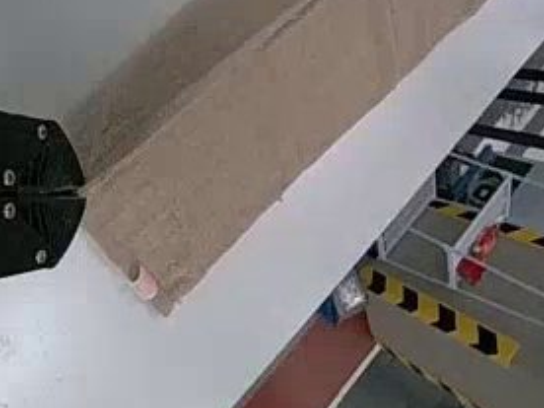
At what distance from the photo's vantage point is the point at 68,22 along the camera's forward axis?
10.54 inches

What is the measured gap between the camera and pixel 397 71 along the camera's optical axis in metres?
0.527

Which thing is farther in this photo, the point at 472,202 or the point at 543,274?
the point at 472,202

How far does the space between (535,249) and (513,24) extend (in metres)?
1.862

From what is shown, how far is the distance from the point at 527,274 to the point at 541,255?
0.145 meters

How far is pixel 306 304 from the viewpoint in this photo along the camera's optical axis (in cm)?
58.3

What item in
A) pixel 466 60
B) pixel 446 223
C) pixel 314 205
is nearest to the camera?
pixel 314 205

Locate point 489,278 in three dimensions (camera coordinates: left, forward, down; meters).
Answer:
(-1.059, 2.227, 0.366)

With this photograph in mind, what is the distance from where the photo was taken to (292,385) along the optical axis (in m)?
2.430

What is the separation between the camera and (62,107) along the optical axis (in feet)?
0.927

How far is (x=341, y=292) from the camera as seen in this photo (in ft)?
7.301

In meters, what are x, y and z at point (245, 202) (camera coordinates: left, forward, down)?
(0.027, 0.421, -0.002)

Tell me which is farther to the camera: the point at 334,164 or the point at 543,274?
the point at 543,274

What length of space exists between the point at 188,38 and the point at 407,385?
13.387 feet

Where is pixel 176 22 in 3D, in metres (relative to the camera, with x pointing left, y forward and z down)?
(0.075, 0.324, -0.142)

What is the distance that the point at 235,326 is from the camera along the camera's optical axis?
49.4 centimetres

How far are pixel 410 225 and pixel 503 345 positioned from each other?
2.567 feet

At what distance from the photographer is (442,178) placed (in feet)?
9.104

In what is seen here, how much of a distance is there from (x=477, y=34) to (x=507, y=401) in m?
2.154

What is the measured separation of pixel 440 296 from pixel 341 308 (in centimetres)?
48.6

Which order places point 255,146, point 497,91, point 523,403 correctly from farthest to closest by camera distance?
point 523,403, point 497,91, point 255,146

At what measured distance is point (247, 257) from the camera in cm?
47.1
